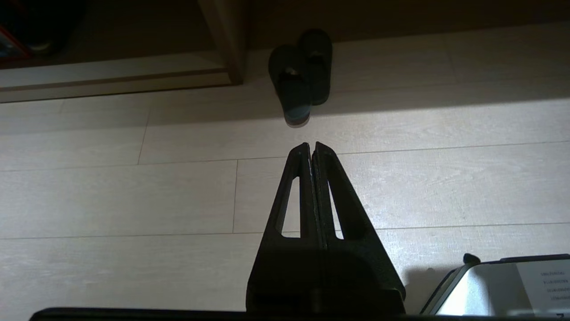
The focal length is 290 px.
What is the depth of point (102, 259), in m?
0.710
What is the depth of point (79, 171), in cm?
81.9
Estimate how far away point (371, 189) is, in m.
0.717
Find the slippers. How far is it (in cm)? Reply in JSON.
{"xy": [300, 76], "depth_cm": 81.9}
